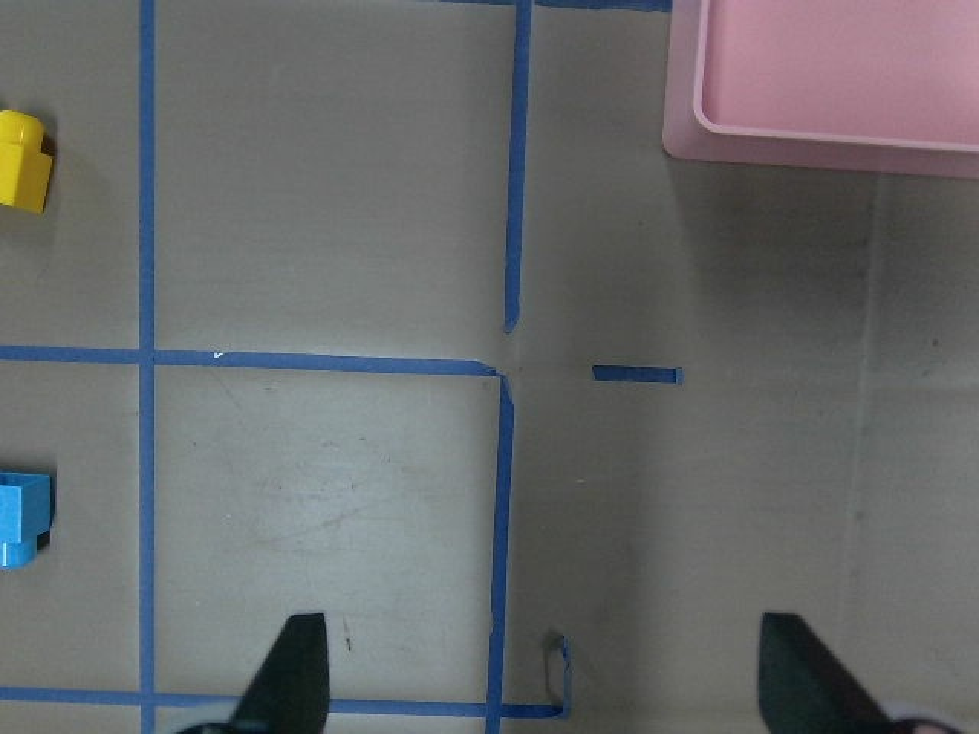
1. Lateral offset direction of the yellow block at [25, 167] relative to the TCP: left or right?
left
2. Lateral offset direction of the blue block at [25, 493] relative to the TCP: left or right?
left
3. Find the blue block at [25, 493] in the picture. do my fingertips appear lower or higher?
lower
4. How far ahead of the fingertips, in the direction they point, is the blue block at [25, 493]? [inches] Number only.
11.2
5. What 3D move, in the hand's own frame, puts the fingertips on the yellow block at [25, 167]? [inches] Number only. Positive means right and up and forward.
(-11.9, 5.9, 11.4)
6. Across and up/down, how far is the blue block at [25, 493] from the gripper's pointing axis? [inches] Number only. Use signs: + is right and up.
(-12.4, -2.1)
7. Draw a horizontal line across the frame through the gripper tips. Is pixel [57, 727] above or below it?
below
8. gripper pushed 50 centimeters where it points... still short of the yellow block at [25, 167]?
no
